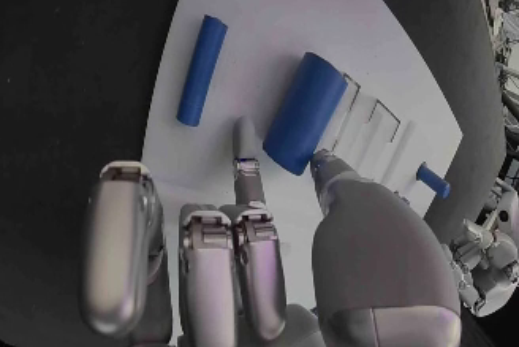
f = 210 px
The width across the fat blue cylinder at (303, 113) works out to 0.031 m.
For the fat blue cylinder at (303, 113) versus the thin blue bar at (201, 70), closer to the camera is the thin blue bar.
